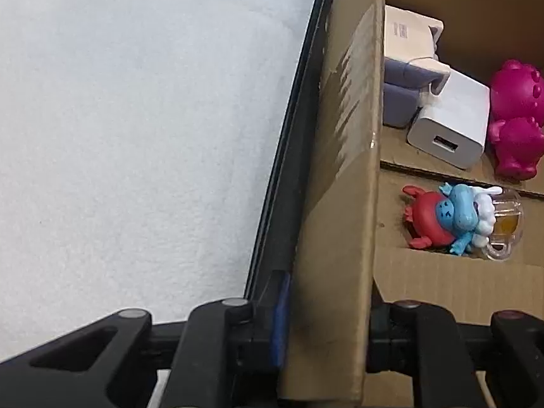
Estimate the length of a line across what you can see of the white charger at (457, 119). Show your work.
Real span ≈ 3.3 cm
Endpoints: (425, 103), (486, 134)
Apparent span = √((486 − 425)² + (134 − 103)²) = 68 px
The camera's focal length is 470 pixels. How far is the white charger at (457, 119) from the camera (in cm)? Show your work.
Distance from the camera = focal length × real span / apparent span = 470 × 3.3 / 68 = 22.8 cm
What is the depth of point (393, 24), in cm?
20.8
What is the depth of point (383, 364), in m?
0.099
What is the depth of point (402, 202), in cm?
21.9
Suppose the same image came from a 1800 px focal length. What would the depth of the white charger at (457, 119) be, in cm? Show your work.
Distance from the camera = focal length × real span / apparent span = 1800 × 3.3 / 68 = 87.4 cm
